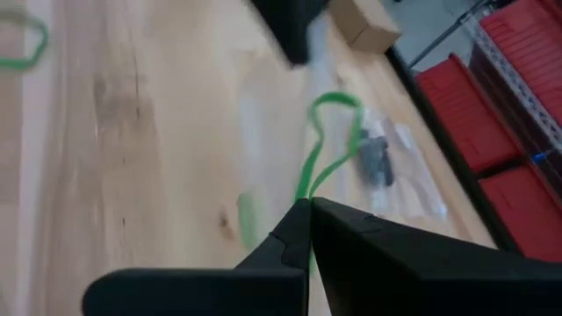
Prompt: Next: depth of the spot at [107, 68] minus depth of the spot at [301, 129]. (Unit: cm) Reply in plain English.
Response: -8.6 centimetres, approximately.

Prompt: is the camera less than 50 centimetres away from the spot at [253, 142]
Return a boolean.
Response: True

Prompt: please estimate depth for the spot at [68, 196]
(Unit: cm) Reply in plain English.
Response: The spot at [68, 196] sits about 18.9 centimetres away.

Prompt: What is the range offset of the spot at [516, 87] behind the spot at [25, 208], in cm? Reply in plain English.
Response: Close to 85.3 centimetres.

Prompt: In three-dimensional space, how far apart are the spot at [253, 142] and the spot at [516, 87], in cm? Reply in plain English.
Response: They're about 117.7 centimetres apart.

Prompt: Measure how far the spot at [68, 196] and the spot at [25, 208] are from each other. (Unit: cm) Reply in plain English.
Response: 2.2 centimetres

